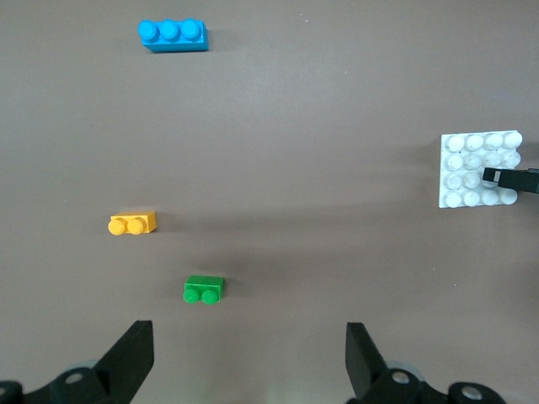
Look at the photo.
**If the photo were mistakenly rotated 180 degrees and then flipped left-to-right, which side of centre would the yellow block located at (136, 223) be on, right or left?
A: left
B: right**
A

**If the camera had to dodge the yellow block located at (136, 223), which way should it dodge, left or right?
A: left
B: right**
B

